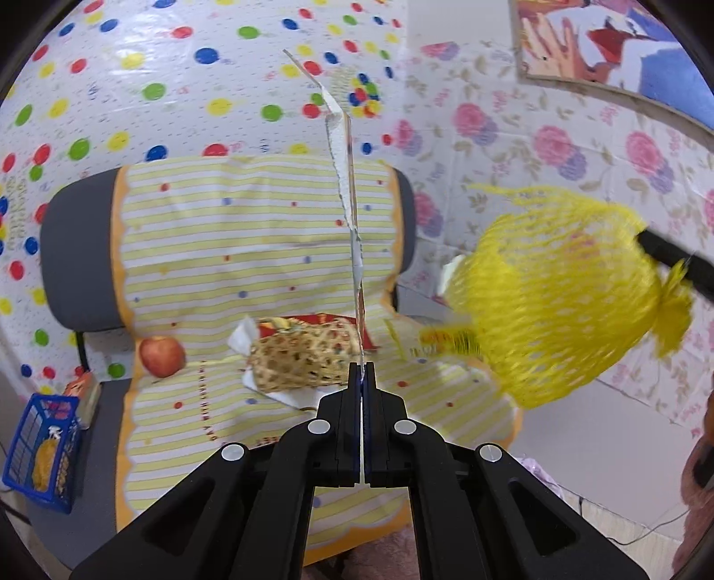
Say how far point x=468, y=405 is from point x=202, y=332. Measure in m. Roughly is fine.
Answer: 0.45 m
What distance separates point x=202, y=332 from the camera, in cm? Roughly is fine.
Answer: 42 cm
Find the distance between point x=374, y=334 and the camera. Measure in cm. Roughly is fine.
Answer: 55 cm
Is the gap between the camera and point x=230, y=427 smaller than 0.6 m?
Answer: yes
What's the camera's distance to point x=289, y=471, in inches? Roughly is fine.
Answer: 2 in
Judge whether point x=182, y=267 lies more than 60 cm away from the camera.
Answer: no
